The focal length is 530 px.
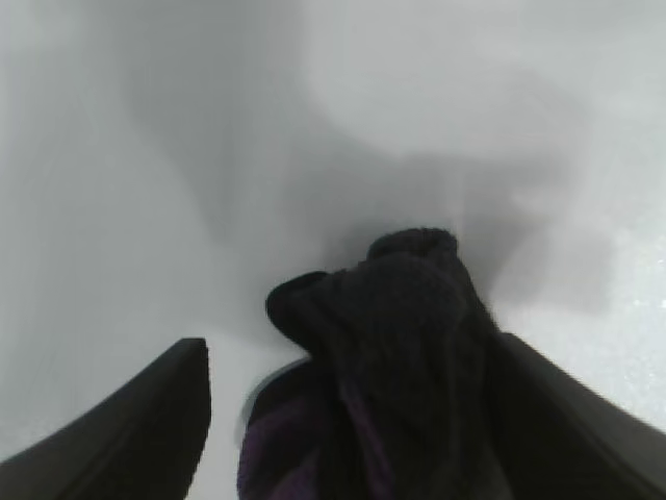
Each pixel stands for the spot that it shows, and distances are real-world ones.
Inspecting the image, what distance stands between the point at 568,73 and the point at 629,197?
3.8cm

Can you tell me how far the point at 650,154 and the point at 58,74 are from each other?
0.179 metres

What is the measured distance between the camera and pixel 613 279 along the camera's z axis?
0.514 ft

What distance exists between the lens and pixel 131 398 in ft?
0.299

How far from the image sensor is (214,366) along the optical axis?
0.603ft

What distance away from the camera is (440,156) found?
0.158 meters

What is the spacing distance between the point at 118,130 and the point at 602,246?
153mm

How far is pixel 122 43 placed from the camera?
6.58 inches

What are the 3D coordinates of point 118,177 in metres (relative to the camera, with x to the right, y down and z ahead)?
(-0.072, -0.020, 0.177)

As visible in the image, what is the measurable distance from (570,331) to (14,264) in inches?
7.37

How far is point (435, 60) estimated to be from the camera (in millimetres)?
152

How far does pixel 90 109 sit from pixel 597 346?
0.174 metres

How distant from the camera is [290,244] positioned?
0.171m

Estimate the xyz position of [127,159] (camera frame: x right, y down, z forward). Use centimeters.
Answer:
(-6.8, -2.6, 17.5)

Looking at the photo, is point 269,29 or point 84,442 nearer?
point 84,442

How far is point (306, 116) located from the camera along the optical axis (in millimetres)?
162

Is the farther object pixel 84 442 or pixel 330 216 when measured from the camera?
pixel 330 216

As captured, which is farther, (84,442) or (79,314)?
(79,314)

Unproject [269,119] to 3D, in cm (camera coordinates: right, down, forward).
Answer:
(-2.1, -3.7, 16.4)

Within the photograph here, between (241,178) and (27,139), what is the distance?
75 millimetres

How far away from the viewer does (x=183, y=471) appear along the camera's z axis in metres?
0.104
